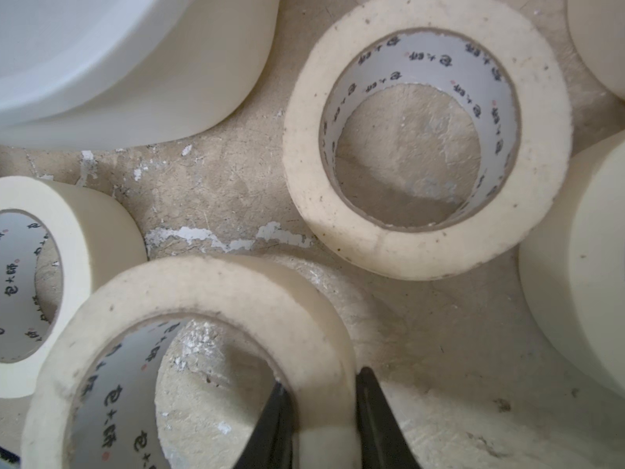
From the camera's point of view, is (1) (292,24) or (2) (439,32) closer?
(2) (439,32)

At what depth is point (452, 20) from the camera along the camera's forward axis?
10.6 centimetres

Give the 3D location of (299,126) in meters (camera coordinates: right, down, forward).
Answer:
(-0.006, -0.045, 0.119)

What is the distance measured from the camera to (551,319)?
110 millimetres

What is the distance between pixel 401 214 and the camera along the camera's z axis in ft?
0.47

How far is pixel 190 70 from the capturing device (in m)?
0.11

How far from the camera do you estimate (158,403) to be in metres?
0.17

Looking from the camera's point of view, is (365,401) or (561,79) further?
(561,79)

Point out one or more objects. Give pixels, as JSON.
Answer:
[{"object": "cream masking-tape ring", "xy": [195, 284]}]

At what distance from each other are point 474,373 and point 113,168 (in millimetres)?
251

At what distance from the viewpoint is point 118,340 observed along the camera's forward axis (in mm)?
89

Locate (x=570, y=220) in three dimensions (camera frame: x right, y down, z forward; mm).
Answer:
(98, -5, 96)

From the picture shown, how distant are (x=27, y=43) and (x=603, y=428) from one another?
0.42m

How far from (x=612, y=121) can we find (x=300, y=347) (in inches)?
6.93

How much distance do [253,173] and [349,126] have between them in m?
0.06

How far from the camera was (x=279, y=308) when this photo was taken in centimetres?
8.1

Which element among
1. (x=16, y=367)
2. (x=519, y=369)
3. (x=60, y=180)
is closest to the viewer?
(x=519, y=369)

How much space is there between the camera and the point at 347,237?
4.44 inches
